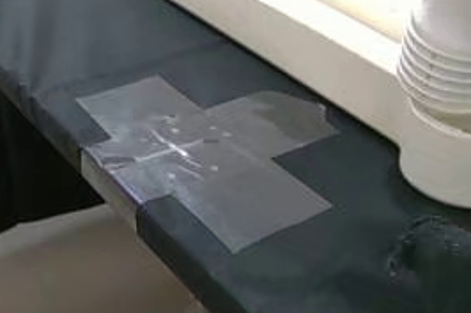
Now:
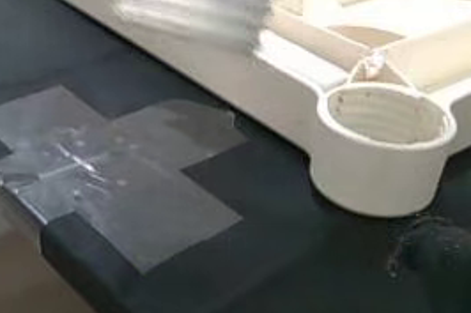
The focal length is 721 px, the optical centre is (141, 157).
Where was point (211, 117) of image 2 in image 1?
[302, 109]
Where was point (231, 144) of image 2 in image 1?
[321, 135]
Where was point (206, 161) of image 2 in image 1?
[296, 151]
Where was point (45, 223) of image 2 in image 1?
[141, 204]
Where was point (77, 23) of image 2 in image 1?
[171, 16]
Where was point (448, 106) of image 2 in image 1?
out of view
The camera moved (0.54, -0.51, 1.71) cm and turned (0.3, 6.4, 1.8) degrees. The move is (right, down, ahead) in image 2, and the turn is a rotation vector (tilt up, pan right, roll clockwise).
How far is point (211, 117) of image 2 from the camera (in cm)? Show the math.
In image 1: (302, 109)
Lens distortion: small
Corrected for the turn = (302, 109) rotated by (-0.3, -6.4, -1.8) degrees = (218, 110)
Shift in x = 218 - 211 = 7 px, too small to triangulate
Estimated depth ≈ 39.4 cm
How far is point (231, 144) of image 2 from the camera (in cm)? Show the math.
In image 1: (321, 135)
Lens distortion: small
Corrected for the turn = (321, 135) rotated by (-0.3, -6.4, -1.8) degrees = (237, 135)
Shift in y = 135 - 144 = -9 px, too small to triangulate
Estimated depth ≈ 37.1 cm
